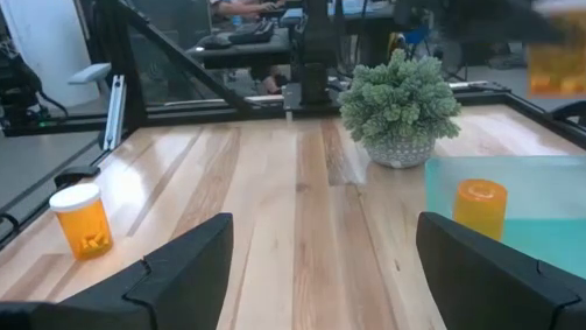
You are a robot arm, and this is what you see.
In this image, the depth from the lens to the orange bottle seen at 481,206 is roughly 0.31 m.
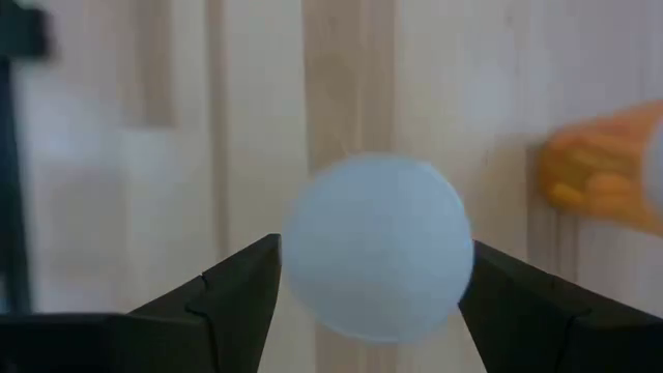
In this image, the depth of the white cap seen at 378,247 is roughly 0.08 m.
